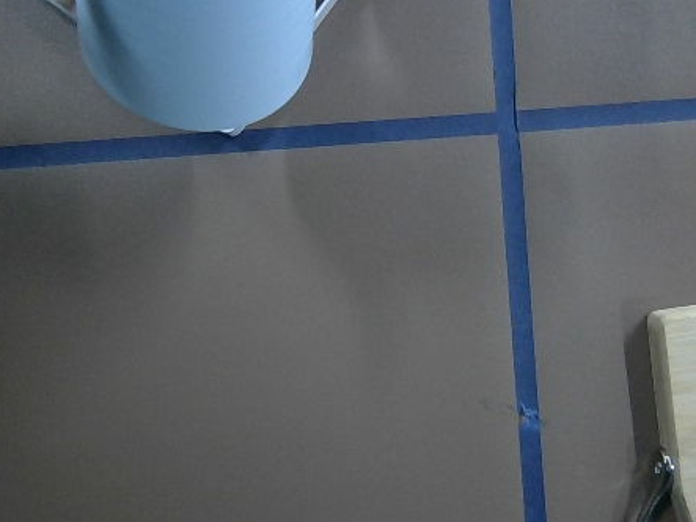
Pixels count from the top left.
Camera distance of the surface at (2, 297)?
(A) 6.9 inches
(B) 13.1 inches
(B) 13.1 inches
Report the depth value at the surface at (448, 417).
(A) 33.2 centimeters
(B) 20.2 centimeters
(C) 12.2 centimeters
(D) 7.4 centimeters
(A) 33.2 centimeters
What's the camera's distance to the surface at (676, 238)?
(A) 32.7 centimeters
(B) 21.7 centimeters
(A) 32.7 centimeters
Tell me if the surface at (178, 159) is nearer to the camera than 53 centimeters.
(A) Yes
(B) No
(A) Yes
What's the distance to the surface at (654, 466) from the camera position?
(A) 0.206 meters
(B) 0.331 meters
(B) 0.331 meters
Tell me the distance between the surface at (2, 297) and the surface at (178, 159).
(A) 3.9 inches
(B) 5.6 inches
(A) 3.9 inches
